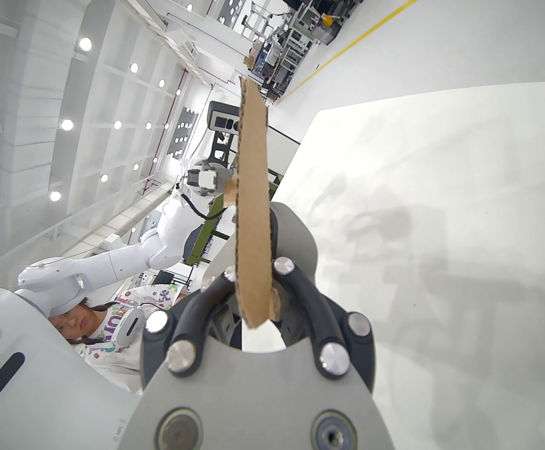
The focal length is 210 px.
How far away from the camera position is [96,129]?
4.510 metres

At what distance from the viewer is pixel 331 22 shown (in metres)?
3.041

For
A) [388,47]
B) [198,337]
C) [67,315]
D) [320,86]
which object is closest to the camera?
[198,337]

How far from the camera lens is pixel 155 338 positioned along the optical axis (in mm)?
67

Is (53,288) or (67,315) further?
(67,315)

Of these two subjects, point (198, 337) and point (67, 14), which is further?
point (67, 14)

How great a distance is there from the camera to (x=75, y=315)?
0.759m

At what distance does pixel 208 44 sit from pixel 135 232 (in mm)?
5584

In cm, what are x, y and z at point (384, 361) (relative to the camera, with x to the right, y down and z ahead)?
(11.1, 13.4, 17.3)

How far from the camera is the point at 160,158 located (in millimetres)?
6730

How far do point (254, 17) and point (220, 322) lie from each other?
276.78 inches

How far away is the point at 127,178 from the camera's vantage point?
6.161 metres

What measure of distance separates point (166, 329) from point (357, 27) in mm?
3514

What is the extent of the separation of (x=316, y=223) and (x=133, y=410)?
1.791ft

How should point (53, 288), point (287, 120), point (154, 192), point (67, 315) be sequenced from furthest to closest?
point (154, 192) > point (287, 120) > point (67, 315) > point (53, 288)

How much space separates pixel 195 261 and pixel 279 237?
1246 millimetres

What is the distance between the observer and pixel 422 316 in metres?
0.160

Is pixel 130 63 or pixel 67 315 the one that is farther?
pixel 130 63

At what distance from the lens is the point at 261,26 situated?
16.070 ft

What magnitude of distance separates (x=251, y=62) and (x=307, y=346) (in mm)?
6277

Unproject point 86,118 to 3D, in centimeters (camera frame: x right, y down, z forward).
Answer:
(-379.7, -206.2, 418.7)

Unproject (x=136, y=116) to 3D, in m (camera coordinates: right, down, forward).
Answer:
(-3.521, -2.708, 5.533)

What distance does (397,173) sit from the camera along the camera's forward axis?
0.244m
